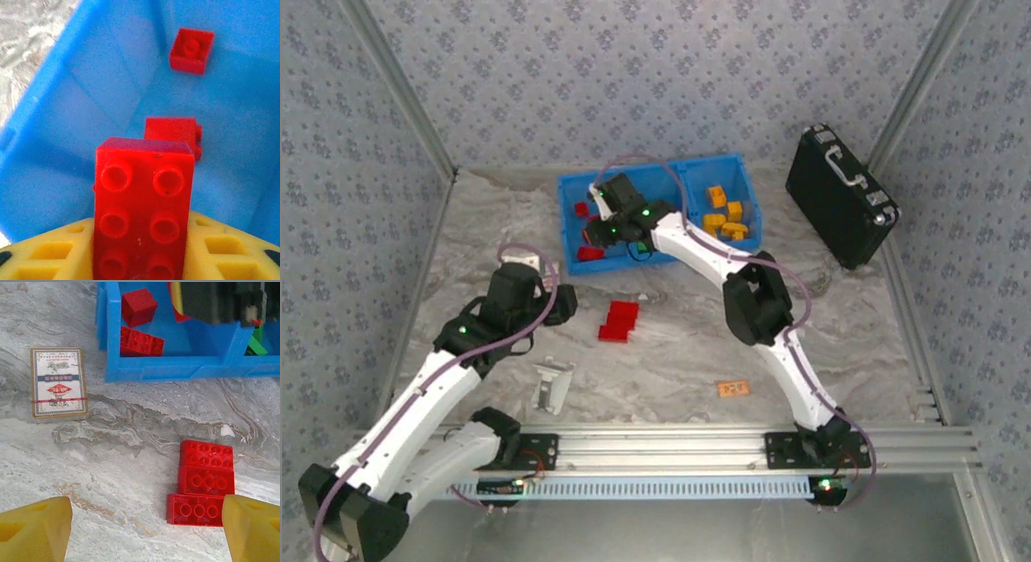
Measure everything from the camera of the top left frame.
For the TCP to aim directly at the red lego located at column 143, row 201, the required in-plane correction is 0.002 meters right and 0.023 meters up.
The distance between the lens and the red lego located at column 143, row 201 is 0.073 meters.
